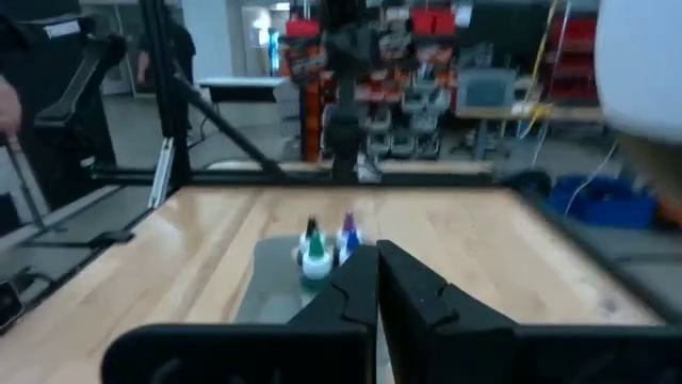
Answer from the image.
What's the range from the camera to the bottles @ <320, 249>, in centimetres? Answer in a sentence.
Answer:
The z-distance from the camera to the bottles @ <320, 249> is 34.1 centimetres.
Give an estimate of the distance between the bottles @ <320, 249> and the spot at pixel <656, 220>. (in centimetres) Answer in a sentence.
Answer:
The distance of the bottles @ <320, 249> from the spot at pixel <656, 220> is about 258.4 centimetres.
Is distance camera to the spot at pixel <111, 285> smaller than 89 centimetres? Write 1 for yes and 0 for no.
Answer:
1
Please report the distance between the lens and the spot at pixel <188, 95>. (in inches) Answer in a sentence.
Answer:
Looking through the camera, the spot at pixel <188, 95> is about 27.1 inches away.
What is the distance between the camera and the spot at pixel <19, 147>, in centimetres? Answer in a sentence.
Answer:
The depth of the spot at pixel <19, 147> is 195.9 centimetres.
